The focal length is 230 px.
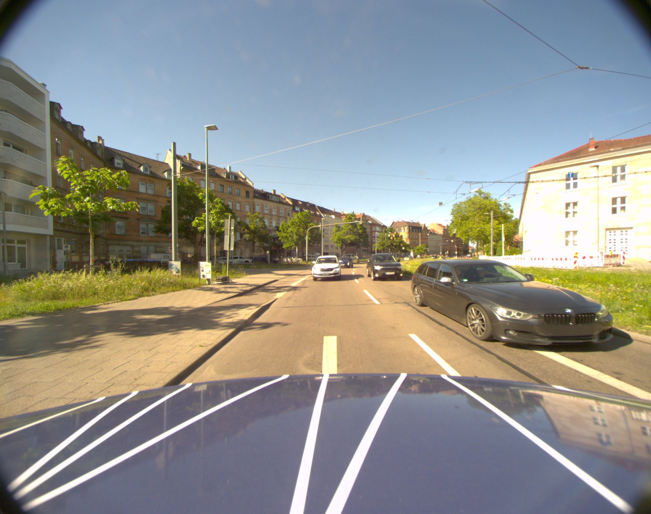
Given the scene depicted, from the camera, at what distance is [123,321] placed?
5.82 meters

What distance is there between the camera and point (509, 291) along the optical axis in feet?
14.4

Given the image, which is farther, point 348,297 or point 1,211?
point 1,211

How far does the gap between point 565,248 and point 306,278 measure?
3318 cm

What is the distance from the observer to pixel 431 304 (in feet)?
18.8

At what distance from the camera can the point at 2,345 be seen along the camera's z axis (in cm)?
413

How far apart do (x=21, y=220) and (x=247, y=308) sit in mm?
28182

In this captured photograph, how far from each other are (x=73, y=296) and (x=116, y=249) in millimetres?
38571

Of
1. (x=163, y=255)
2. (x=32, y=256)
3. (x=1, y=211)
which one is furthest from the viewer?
(x=163, y=255)

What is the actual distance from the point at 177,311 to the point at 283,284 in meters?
7.68

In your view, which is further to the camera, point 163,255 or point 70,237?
point 163,255

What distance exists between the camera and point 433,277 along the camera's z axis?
249 inches

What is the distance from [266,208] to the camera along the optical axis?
5913 cm

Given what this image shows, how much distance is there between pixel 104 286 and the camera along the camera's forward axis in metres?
8.82

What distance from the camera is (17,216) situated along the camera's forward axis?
20.0m

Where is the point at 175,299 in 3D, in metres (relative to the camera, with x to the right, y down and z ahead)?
(-5.72, 1.51, 8.64)

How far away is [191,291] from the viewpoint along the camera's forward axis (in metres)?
10.7

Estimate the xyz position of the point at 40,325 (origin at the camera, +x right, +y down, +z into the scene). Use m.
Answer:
(-6.68, 1.53, 5.32)

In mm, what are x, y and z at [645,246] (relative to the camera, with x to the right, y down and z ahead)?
(34286, -1389, 24615)

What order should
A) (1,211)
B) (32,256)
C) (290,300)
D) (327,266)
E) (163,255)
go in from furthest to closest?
(163,255)
(32,256)
(1,211)
(327,266)
(290,300)

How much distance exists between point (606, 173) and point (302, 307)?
130 ft

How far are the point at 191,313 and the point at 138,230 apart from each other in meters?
42.4

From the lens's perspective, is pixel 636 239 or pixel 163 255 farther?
pixel 163 255
